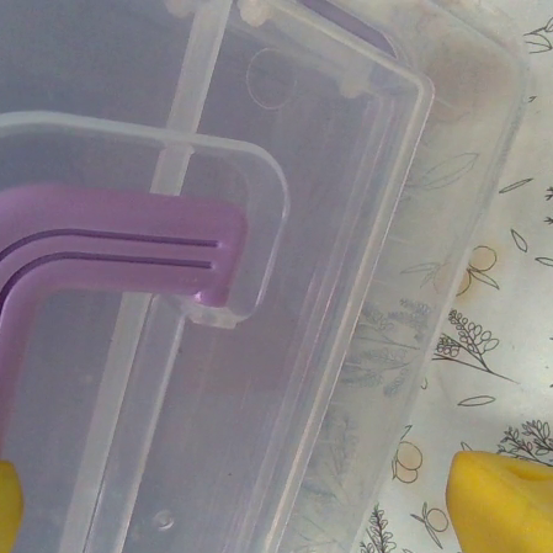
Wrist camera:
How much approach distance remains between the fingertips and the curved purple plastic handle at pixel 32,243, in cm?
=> 0.6cm
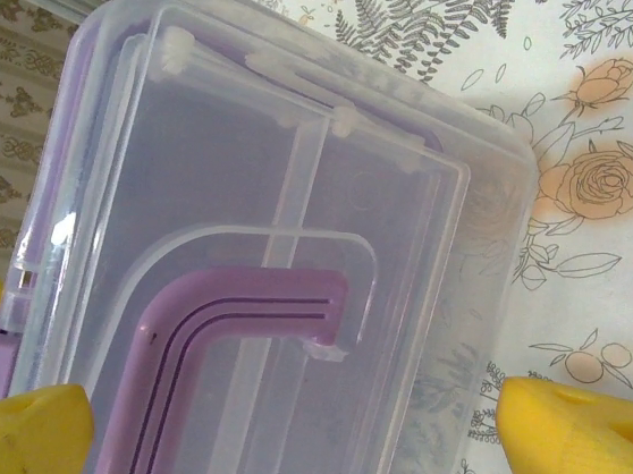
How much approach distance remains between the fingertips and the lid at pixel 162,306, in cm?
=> 2.1cm
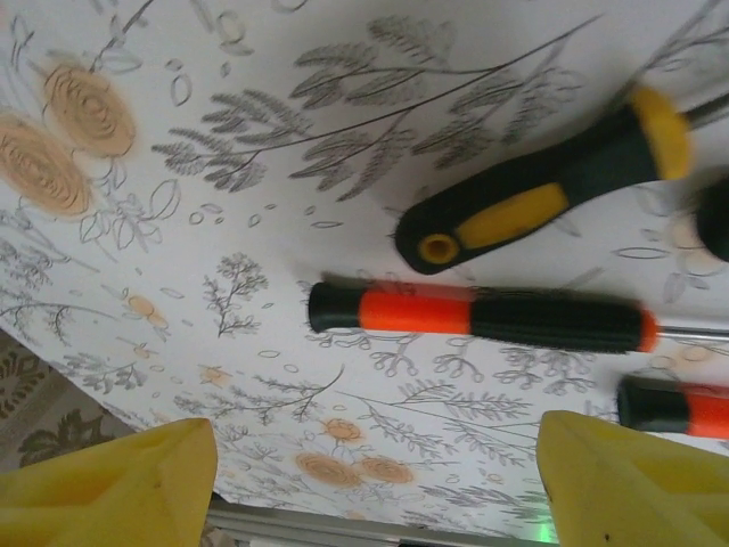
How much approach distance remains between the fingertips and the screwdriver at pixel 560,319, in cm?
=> 3.0cm
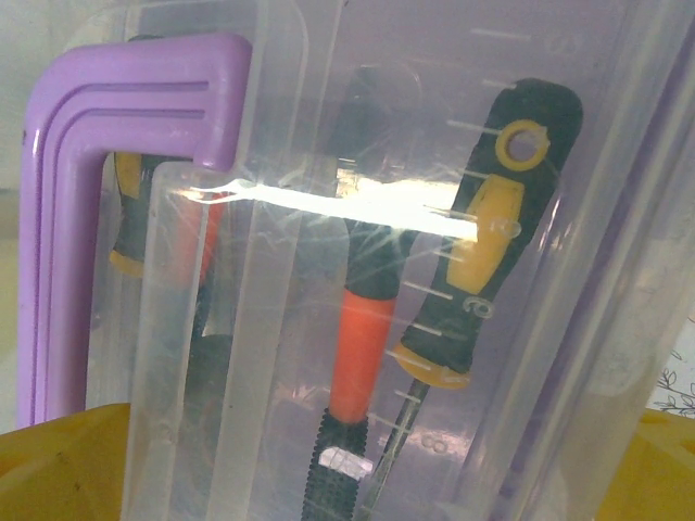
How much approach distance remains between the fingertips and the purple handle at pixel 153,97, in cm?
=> 2.3cm
